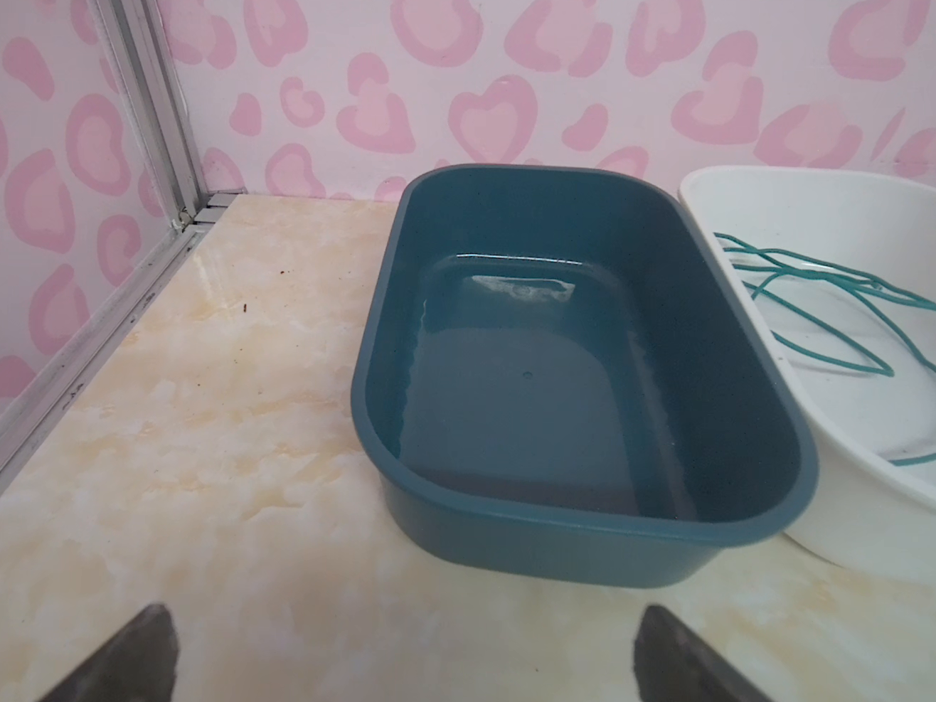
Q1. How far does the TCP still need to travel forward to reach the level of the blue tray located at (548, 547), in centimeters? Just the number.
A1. 5.8

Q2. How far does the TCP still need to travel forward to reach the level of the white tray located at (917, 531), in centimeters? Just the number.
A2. 5.7

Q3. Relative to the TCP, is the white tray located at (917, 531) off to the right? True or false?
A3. True

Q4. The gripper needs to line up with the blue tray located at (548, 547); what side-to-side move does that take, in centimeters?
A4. 5.3 right

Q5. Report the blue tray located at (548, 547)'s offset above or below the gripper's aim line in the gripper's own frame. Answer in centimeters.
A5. 4.0 down

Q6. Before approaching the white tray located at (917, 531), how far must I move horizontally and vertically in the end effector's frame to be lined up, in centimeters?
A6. 17.7 right, 3.3 down

